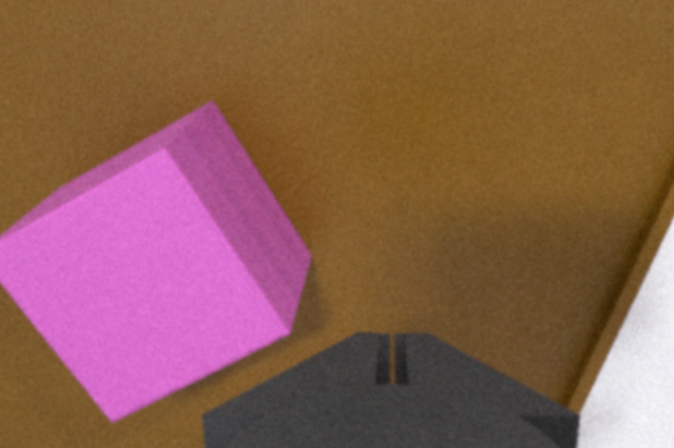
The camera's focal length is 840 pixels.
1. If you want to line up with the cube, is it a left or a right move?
left
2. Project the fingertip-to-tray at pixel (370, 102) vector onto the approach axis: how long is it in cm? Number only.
8.9
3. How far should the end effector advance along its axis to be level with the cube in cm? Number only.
3.3
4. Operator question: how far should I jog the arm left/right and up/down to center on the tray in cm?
left: 0.7, then up: 3.9
